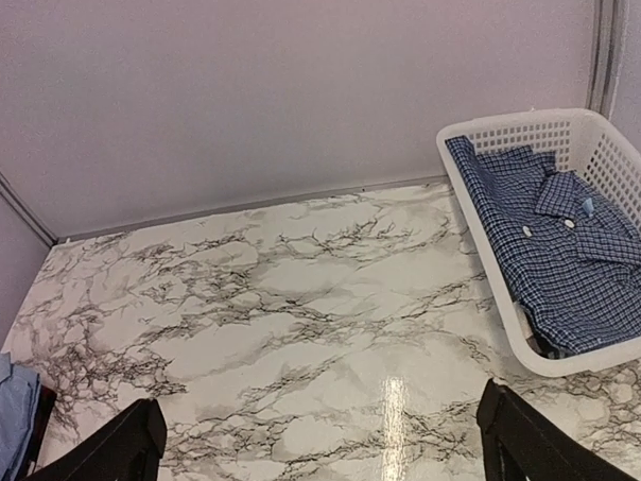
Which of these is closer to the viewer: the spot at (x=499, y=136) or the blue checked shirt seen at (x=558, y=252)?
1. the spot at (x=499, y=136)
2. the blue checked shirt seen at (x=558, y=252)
2
